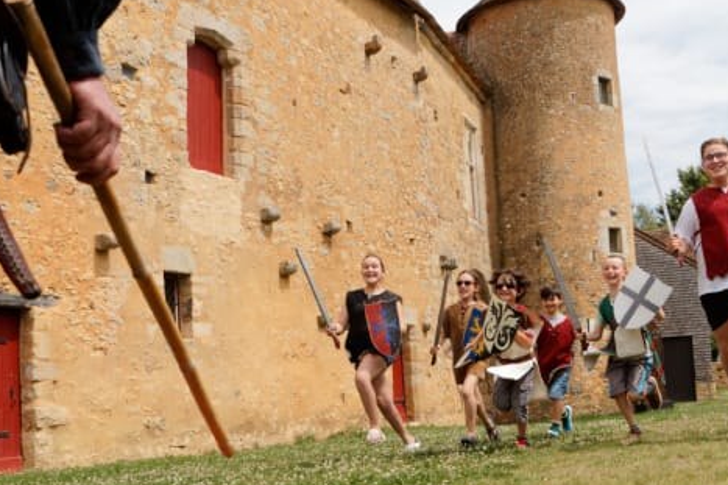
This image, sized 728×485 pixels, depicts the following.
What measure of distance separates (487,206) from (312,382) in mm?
10642

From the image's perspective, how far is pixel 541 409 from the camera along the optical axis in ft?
85.1

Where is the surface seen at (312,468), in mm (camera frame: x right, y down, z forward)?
(-409, 1810, 7021)

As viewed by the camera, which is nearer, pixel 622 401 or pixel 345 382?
pixel 622 401

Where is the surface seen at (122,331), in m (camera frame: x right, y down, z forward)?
(-3.03, 1.13, 11.37)

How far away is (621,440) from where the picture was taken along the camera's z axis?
754 cm

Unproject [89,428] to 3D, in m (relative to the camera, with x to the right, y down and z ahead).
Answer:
(-3.28, 2.24, 10.81)

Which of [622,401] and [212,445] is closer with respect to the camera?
[622,401]

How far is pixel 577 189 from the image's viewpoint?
2341 cm

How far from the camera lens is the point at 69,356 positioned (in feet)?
35.5

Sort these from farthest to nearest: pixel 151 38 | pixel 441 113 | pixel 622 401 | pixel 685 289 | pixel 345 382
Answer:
pixel 685 289, pixel 441 113, pixel 345 382, pixel 151 38, pixel 622 401

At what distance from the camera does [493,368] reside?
8411 millimetres

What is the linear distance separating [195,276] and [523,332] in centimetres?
576

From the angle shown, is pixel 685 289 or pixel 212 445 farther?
pixel 685 289

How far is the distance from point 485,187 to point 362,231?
7.95 meters

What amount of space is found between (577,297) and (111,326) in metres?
14.7

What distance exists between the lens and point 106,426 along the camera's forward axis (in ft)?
36.0

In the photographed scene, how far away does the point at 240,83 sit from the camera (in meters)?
14.0

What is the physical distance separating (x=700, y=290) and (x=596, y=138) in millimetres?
17277

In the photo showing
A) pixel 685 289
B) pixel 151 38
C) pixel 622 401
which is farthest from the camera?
pixel 685 289

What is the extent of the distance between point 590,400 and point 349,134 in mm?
11060

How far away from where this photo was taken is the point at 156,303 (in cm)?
201

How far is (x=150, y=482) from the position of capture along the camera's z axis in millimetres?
6893
